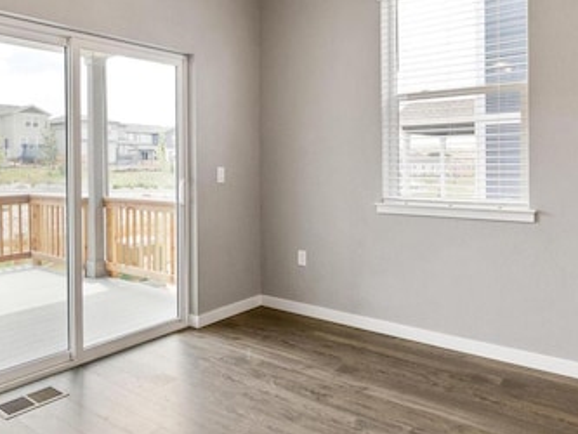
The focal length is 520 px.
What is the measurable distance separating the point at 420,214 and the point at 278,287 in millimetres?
1388

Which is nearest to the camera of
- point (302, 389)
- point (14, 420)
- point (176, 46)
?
point (14, 420)

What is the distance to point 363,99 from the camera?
385cm

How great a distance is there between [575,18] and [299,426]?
2.68m

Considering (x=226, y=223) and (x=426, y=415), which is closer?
(x=426, y=415)

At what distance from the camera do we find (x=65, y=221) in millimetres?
2997

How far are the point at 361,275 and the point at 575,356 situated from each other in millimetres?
1368

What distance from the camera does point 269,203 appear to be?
444 cm

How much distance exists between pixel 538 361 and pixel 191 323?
229 centimetres

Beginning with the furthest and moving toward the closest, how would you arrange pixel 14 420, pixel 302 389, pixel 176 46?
pixel 176 46 → pixel 302 389 → pixel 14 420

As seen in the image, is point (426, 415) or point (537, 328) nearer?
point (426, 415)

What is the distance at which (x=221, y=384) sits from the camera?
294 cm

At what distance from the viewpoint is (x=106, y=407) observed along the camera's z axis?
2.60m

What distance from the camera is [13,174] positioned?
108 inches

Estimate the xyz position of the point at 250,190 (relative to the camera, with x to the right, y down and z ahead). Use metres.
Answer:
(-0.34, -0.23, 4.38)

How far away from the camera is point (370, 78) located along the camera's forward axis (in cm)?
381

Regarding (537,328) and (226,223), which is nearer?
(537,328)

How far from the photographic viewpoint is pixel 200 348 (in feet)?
11.5

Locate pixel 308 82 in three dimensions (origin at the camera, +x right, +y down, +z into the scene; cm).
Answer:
(13, -107, 411)

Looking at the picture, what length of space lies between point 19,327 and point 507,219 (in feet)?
9.92

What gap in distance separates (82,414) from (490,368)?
2371mm

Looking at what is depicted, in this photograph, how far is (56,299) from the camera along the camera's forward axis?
3.03m

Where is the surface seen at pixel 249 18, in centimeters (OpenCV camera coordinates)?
(-35, -165, 422)
